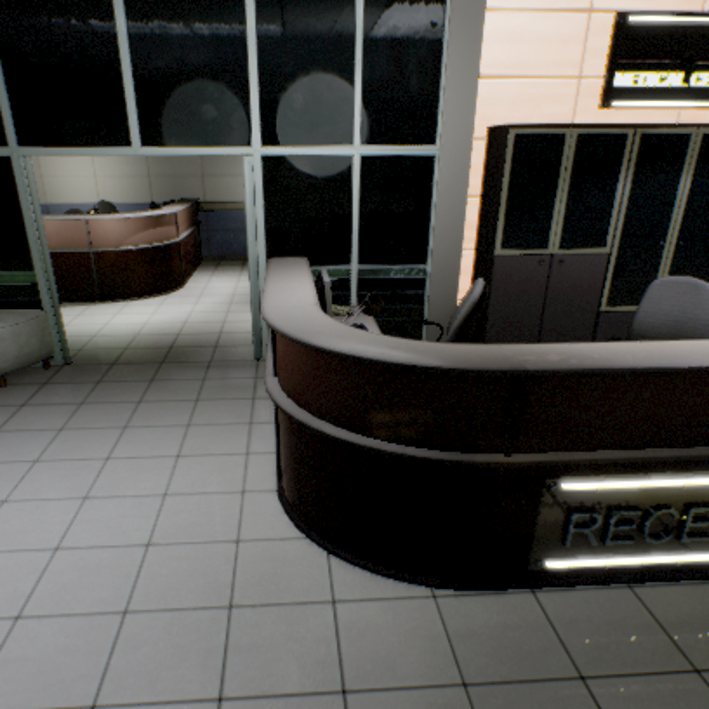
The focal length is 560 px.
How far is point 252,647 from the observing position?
235 centimetres

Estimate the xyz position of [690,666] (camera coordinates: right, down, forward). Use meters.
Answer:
(1.43, 1.34, 2.36)

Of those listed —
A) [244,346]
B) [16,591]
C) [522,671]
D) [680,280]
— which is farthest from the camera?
[244,346]

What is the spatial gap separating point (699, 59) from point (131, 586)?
6.17 meters

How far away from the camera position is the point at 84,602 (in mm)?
2557

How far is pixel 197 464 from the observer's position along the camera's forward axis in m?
3.81

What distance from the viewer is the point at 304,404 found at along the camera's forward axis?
9.39 ft

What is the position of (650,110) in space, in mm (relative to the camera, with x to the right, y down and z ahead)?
(2716, -2226, 5536)

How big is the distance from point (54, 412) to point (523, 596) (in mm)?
3909

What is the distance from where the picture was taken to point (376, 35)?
16.6ft

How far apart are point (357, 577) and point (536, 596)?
89 centimetres

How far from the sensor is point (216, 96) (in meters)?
5.04

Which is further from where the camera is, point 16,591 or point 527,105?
point 527,105

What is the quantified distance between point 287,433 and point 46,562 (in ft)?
4.82

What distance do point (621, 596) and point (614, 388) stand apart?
3.64 ft

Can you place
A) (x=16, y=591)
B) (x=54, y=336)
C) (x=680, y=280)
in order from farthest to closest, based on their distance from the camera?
(x=54, y=336) > (x=680, y=280) > (x=16, y=591)

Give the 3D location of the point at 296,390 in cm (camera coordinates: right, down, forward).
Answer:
(-31, 20, 291)

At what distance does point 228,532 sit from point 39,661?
112 cm

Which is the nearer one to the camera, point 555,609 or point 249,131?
point 555,609

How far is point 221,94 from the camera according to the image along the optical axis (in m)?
5.04

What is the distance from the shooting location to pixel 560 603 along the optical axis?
2.68 meters

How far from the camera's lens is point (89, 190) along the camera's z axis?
1061cm
